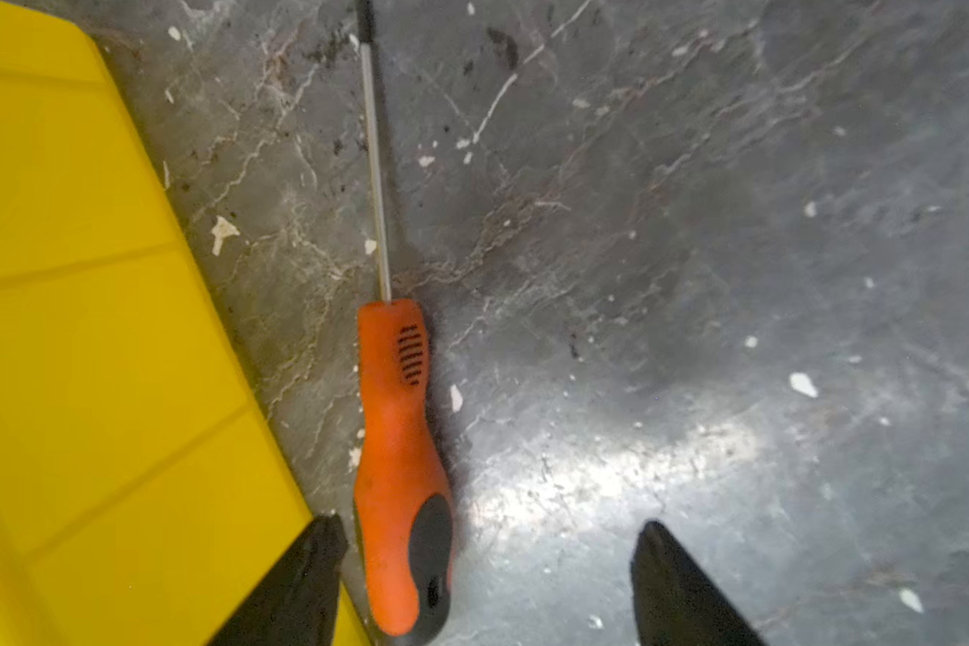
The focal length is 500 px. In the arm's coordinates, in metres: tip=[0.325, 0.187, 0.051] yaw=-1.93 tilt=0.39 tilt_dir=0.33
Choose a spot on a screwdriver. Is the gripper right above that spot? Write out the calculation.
Screwdriver: pixel (401, 481)
Where the gripper would land: (527, 430)
Offset right in the picture ≈ -0.027 m
Offset up in the picture ≈ -0.007 m
Picture right, in the arm's axes = (cos(yaw), sin(yaw)) = (cos(-1.93), sin(-1.93)) = (-0.352, -0.936)
Picture up, in the arm's axes = (-sin(yaw), cos(yaw)) = (0.936, -0.352)
Move = offset right * picture right + offset up * picture up = -0.027 * (-0.352, -0.936) + (-0.007) * (0.936, -0.352) = (0.003, 0.028) m
Target = tip + move = (0.325, 0.187) + (0.003, 0.028) = (0.328, 0.215) m
Length of the move = sqrt(0.003^2 + 0.028^2) = 0.028 m
Lined up (within 0.02 m)? 0.028 >= 0.02, so no
